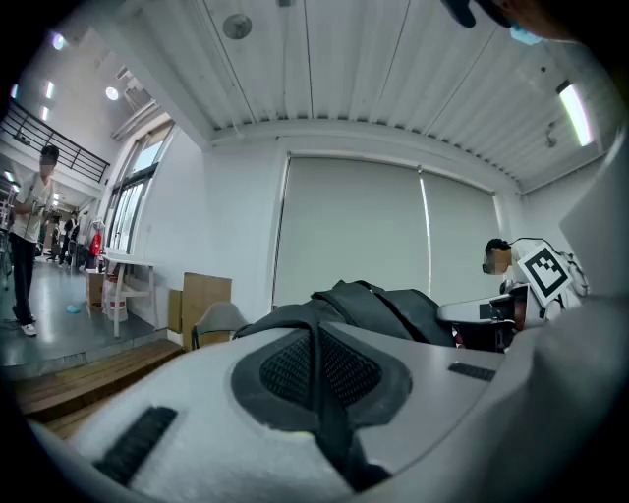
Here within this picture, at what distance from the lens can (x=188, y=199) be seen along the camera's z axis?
151.6 centimetres

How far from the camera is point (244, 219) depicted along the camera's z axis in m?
1.433

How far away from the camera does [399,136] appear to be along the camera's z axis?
4.685 feet

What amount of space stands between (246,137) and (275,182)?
2.867 ft

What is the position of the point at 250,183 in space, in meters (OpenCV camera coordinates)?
(-0.729, -0.743, 1.494)

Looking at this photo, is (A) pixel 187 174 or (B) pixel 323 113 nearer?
(B) pixel 323 113

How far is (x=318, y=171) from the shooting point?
1.685 m

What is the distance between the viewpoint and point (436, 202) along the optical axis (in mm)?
1581

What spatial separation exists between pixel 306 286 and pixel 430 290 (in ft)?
4.723

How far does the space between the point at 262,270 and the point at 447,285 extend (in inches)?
83.56

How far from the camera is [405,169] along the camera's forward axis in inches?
64.83

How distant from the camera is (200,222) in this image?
1.458m

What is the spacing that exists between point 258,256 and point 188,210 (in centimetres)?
120.5

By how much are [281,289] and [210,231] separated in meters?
1.015

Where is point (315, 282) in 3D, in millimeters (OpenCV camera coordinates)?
(4, 340, 1508)

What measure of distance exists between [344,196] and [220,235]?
1.430 meters

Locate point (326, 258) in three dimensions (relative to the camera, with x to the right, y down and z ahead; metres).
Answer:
(0.117, 0.096, 1.537)

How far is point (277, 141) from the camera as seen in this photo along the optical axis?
1561 millimetres

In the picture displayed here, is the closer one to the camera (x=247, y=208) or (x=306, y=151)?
(x=247, y=208)

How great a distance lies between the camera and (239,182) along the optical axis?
1.505 metres
